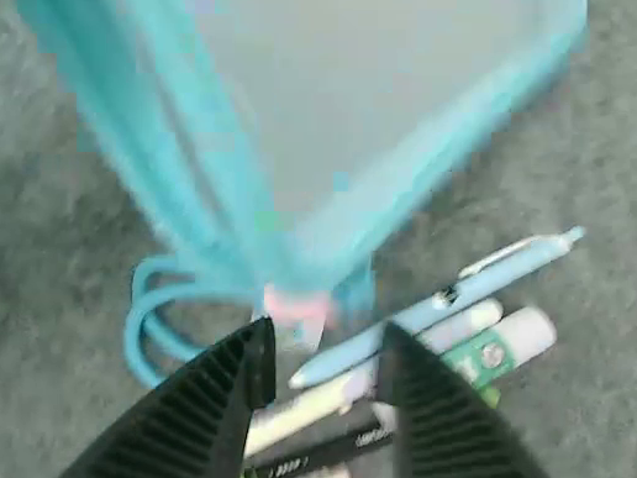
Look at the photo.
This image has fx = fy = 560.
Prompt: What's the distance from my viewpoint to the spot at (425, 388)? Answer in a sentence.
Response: That's 10.4 cm.

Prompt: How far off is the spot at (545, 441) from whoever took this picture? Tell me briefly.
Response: 25.2 cm, roughly.

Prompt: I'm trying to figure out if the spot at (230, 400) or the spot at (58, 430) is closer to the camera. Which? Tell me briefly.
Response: Going with the spot at (230, 400).

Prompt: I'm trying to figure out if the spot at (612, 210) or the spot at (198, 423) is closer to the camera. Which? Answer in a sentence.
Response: The spot at (198, 423) is closest.

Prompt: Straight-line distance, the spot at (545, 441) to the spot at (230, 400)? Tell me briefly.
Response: About 20.2 cm, straight-line.

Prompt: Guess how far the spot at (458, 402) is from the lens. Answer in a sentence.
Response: The spot at (458, 402) sits about 10.0 cm away.

